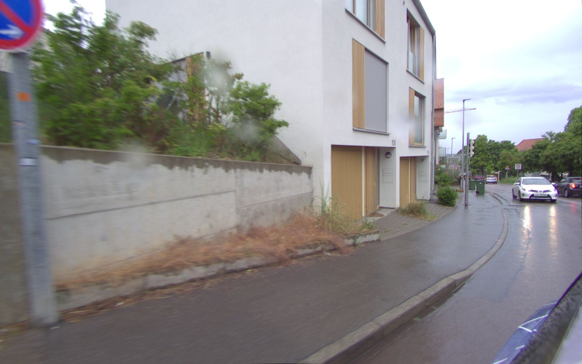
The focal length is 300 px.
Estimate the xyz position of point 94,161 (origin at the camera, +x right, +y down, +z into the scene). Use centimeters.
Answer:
(-208, -17, 324)

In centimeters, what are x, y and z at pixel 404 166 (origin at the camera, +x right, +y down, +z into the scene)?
(502, -50, 1283)

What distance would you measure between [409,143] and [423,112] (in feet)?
10.8

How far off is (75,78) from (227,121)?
3.10m

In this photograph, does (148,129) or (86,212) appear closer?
(86,212)

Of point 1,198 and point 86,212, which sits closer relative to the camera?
point 1,198

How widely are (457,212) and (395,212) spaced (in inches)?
136

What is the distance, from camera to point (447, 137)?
160ft

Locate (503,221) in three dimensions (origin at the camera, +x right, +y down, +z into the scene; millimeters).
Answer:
(7264, 1376, 10107)

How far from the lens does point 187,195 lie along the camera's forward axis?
13.9 ft

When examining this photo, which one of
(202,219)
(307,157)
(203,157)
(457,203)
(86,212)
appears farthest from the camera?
(457,203)

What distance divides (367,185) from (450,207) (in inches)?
262

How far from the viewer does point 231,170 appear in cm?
496

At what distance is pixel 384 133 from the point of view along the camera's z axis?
33.0 ft

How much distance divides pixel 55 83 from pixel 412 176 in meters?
13.9

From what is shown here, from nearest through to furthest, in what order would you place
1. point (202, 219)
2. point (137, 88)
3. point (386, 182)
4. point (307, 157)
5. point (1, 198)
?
point (1, 198) → point (137, 88) → point (202, 219) → point (307, 157) → point (386, 182)

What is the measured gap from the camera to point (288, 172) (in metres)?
6.29

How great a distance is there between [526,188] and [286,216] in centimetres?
1886

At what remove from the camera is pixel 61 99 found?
145 inches

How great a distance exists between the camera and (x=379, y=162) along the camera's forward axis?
1159 cm

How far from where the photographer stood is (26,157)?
2.49 metres

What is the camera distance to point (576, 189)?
20396 millimetres

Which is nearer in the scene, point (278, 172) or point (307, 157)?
point (278, 172)
